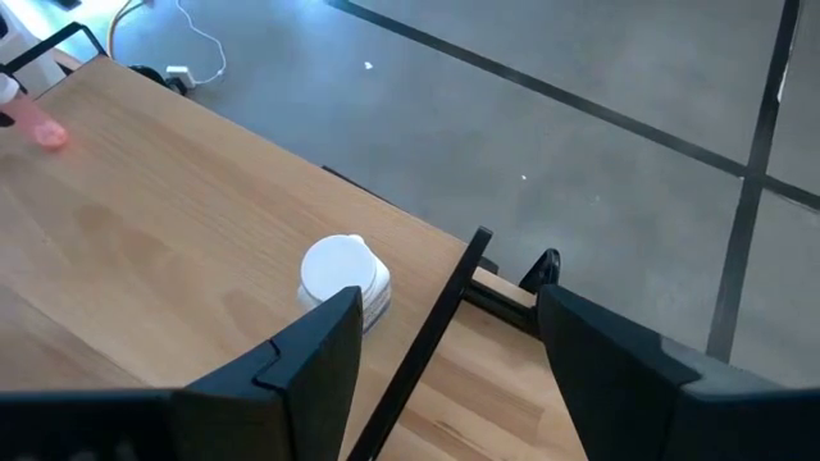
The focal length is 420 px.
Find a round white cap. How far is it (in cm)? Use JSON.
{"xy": [340, 261], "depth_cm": 22.2}
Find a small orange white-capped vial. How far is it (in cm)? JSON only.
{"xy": [35, 122], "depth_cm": 32.2}
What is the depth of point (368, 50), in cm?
183.3
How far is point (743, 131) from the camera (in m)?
1.784
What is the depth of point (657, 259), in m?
1.464
